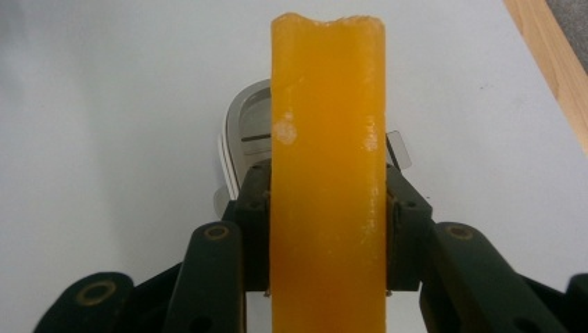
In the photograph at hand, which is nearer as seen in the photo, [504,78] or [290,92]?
[290,92]

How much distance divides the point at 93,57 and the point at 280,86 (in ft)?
0.682

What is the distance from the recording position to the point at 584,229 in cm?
21.1

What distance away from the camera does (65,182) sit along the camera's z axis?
19.8cm

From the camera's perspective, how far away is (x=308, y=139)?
0.075 metres

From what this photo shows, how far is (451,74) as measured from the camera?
0.231m

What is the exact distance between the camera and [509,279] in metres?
0.056

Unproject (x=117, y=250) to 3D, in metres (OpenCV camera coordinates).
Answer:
(-0.112, 0.053, 0.191)

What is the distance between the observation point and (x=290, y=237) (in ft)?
0.245

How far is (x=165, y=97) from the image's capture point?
0.701 feet

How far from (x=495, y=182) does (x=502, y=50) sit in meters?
0.108

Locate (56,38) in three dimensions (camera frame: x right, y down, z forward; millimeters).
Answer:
(-173, -94, 218)

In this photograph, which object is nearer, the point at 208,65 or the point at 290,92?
the point at 290,92

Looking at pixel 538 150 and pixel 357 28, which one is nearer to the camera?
pixel 357 28

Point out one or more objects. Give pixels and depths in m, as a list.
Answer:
- orange block (327, 174): 0.074 m

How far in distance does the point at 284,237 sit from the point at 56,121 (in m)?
0.213

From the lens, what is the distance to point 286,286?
2.93 inches

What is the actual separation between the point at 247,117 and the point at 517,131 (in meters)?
0.203
